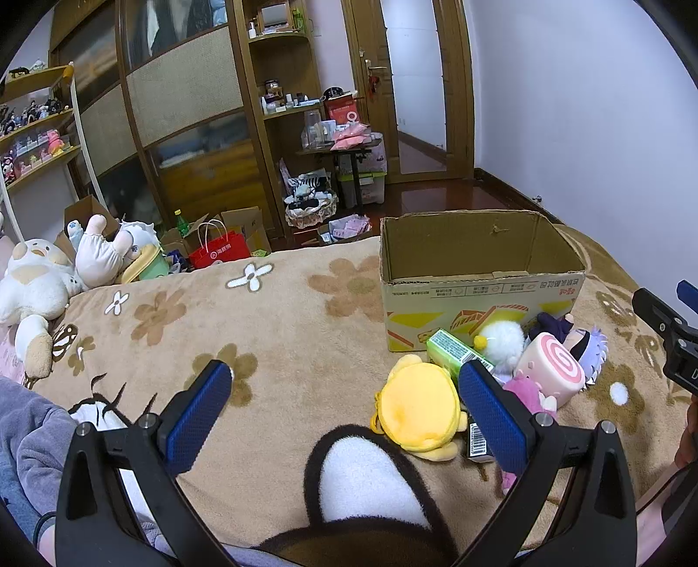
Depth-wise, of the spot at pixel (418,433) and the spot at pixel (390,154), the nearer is the spot at pixel (418,433).
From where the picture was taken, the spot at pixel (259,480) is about 21.1cm away.
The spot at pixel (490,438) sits 7.2cm from the camera.
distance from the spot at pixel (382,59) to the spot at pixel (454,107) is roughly 64.9cm
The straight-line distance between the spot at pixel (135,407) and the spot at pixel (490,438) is 44.0cm.
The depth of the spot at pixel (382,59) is 136.6cm.
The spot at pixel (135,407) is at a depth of 27.9cm.
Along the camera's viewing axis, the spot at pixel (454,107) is 159.6cm out.
